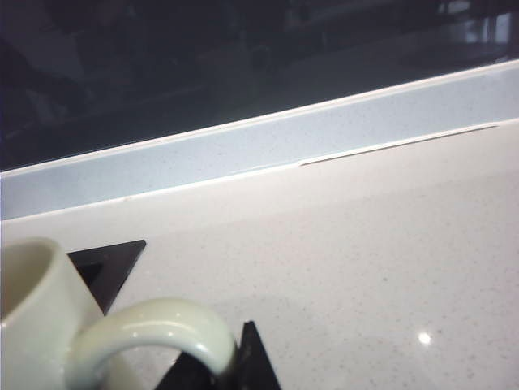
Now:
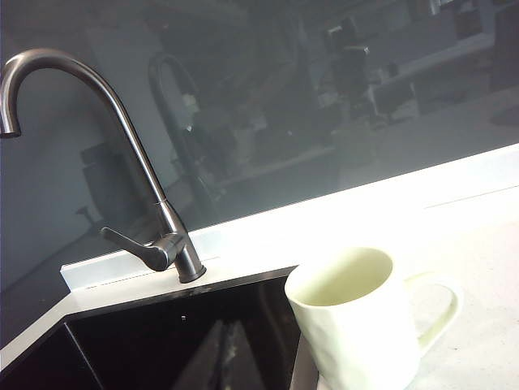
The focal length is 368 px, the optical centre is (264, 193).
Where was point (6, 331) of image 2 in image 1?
out of view
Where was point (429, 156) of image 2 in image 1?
[315, 94]
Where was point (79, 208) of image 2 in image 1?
out of view
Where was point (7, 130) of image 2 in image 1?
out of view
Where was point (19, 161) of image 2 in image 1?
out of view
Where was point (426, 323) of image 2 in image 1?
out of view
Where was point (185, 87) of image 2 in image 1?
out of view
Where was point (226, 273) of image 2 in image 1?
out of view
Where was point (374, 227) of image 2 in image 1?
[228, 195]
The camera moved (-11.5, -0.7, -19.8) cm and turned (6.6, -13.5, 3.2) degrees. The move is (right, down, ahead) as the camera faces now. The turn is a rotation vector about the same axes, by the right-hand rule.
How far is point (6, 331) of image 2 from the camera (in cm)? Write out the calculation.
In image 1: out of view, so can't triangulate
Depth ≈ 88.3 cm
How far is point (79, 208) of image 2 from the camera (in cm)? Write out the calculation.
In image 1: out of view, so can't triangulate
Depth ≈ 73.2 cm
